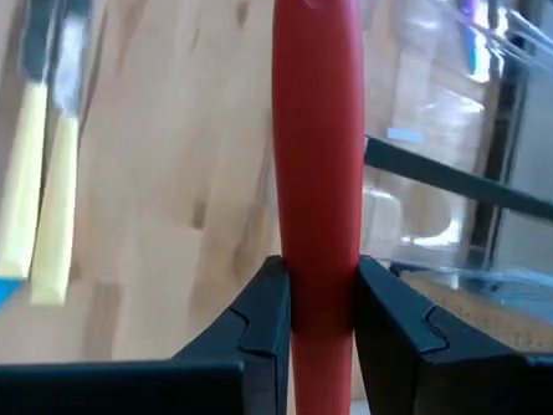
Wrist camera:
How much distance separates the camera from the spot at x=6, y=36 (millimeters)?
228 mm
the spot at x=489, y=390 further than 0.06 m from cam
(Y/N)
N
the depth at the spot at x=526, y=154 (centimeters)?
39.4 cm
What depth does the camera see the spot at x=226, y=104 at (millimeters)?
284 mm
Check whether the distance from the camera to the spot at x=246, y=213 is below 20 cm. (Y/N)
N
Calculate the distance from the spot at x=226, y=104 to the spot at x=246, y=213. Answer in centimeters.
7.8 cm
